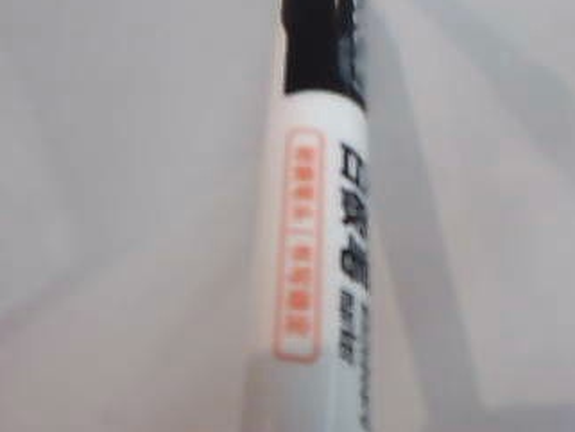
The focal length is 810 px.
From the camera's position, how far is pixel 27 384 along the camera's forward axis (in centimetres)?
33.6

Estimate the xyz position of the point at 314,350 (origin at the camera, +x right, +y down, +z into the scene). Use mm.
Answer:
(3, 16, 96)

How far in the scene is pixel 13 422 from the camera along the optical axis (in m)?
0.357

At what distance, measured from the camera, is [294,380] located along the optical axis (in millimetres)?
93

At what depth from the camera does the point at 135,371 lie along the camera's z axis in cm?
29.0

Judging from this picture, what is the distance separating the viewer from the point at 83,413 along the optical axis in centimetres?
32.0

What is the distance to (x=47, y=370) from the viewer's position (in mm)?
321

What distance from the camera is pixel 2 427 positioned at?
36.5 centimetres

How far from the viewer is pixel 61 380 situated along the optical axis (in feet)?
1.050

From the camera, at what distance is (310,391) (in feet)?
0.303
